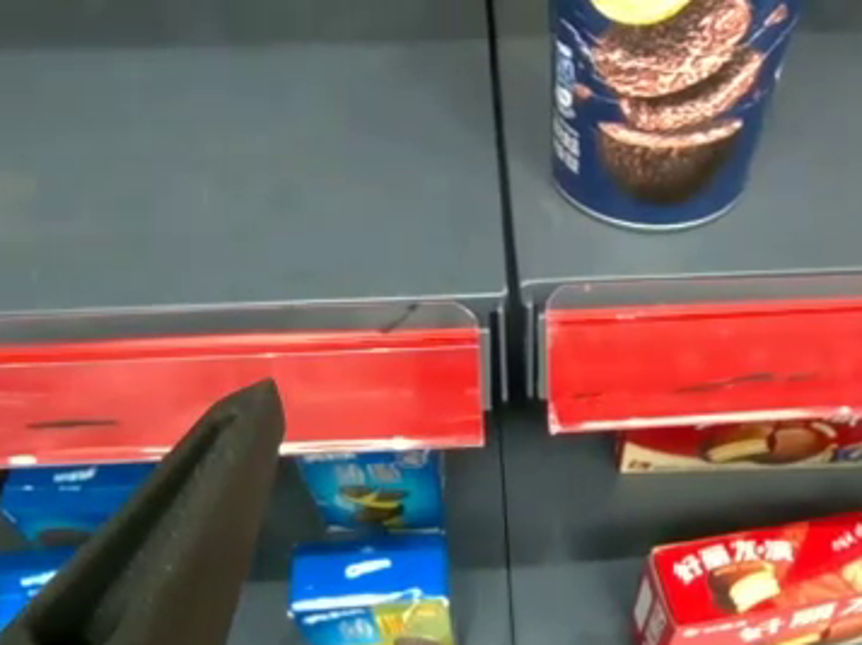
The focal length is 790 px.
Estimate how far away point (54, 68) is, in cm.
29.8
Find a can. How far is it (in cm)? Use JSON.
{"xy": [665, 68], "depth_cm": 20.2}
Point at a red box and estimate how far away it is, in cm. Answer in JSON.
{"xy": [761, 595], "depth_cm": 47.8}
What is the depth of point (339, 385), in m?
0.238
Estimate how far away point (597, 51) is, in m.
0.202
